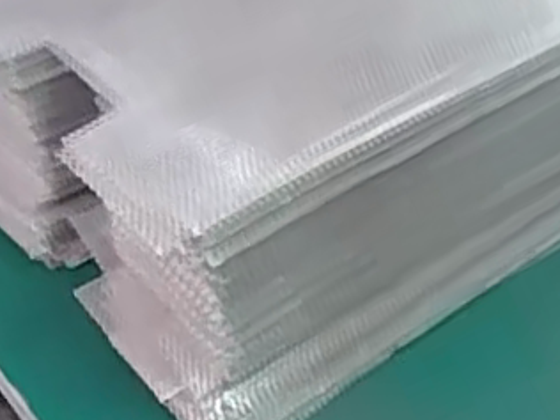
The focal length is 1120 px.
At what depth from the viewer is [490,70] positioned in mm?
560

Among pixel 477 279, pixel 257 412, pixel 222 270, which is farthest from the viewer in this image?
pixel 477 279

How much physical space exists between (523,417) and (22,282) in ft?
0.984

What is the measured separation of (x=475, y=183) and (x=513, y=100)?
0.051m

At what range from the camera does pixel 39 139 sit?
0.595 metres

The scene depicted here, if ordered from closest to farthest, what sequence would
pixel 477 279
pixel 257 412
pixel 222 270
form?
pixel 222 270 → pixel 257 412 → pixel 477 279

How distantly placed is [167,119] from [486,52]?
0.169 m

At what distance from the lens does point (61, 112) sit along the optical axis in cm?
58.8

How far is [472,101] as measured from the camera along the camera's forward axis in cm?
54.8

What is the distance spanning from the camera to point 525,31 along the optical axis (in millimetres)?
579

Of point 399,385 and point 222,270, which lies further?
point 399,385

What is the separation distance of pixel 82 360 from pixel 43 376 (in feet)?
0.093

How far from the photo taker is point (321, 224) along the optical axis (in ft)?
1.693

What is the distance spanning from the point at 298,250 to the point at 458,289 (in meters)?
0.145

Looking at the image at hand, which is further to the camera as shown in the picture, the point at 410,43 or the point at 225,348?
the point at 410,43

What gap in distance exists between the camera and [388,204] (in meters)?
0.547

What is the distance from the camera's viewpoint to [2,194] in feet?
2.070

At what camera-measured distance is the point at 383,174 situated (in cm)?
52.9

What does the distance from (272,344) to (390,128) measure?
0.384 ft

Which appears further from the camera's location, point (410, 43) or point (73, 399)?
point (73, 399)

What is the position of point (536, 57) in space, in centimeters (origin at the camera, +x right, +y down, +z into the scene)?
(12.7, -7.6, 56.9)

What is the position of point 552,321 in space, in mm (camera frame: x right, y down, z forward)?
(158, 64, 674)

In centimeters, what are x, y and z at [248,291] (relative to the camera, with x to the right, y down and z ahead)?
(-1.4, 3.6, 50.5)
